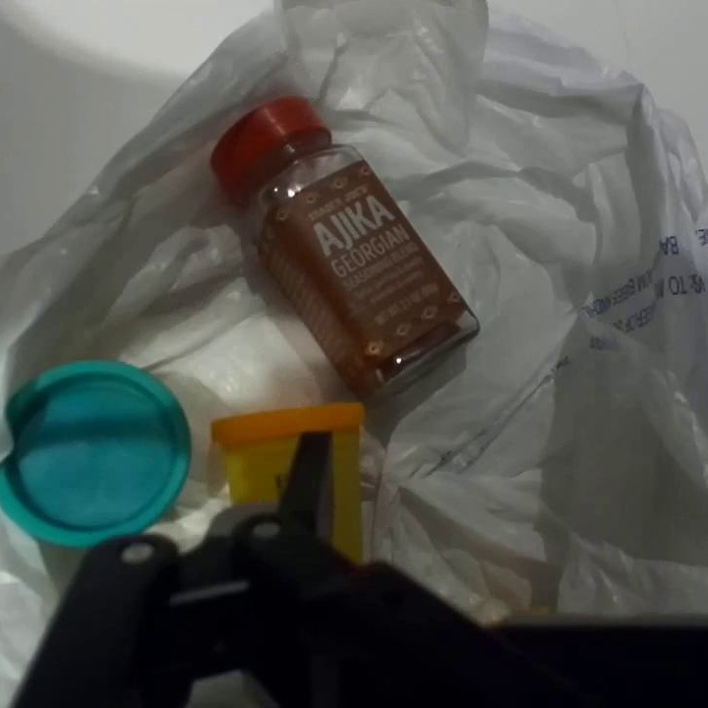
Would a 80 millimeters slot accommodate the teal cup widthwise? -> yes
For the log: distance between the teal cup at (x=94, y=452) and the bottle at (x=361, y=266)? No need to be exact. Tell me briefly. -> Looks like 97 millimeters.
